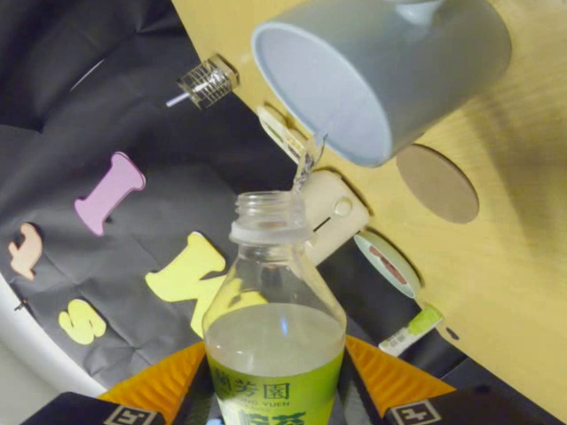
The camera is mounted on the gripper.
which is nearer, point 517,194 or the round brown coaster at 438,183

point 517,194

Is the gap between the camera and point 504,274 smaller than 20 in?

yes

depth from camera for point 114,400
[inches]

2.5

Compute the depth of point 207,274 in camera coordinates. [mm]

829

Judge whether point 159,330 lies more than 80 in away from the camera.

no

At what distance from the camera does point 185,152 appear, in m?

0.771

